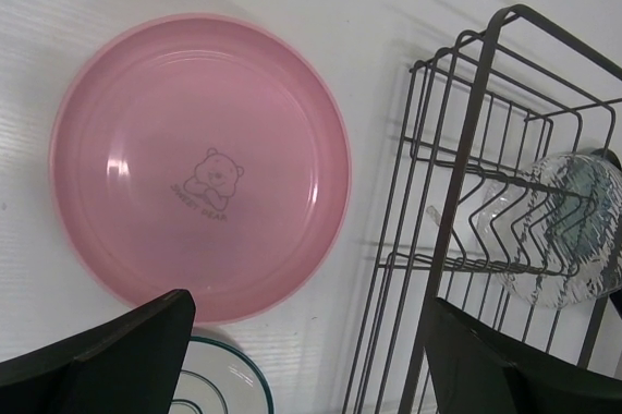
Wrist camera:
Which lateral direction increases the gripper's distance from the pink plate @ 199,153? -> right
Along the horizontal axis of the image, is the rack @ 500,100 left or right of the pink plate @ 199,153? -> right
to bring the pink plate @ 199,153 to the rack @ 500,100, closer to camera or farther from camera? -> farther
